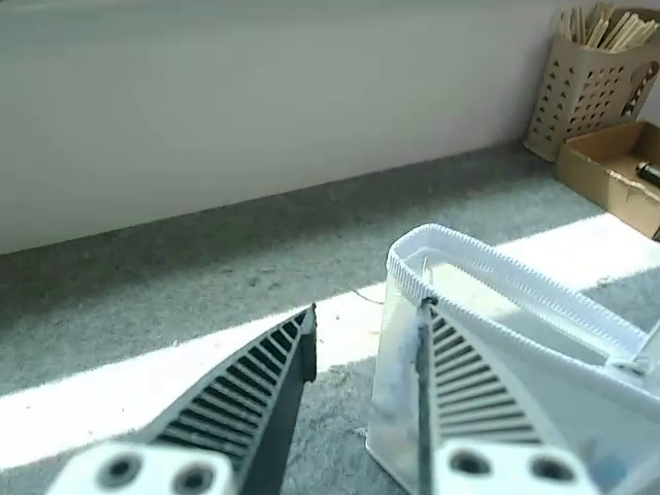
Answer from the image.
(1) How far away does the point at (x=169, y=295) sit from the point where this was shot (inches)? Number only.
Solution: 17.4
(2) Camera-to-point at (x=603, y=450) range (inches)? Number only.
Solution: 6.5
(3) Find the distance between the point at (x=33, y=30) and the camera. Report lengths in inches. Number only.
Solution: 14.5
(4) how far away is the point at (x=603, y=450) from the point at (x=618, y=409)
Report lengths in inches. Number only.
Solution: 0.9
(5) Measure the straight-line distance from the point at (x=169, y=295) to the point at (x=105, y=37). Report lengths in inches. Number only.
Solution: 9.1
(6) So how far away from us is the point at (x=105, y=37) in this picture (inches)? Number only.
Solution: 15.5
(7) For this photo, is the point at (x=211, y=203) or the point at (x=618, y=409) closer to the camera?
Solution: point at (x=618, y=409)
(8) How much distance separates the camera from the point at (x=527, y=350) (inches)? Number only.
Solution: 6.1
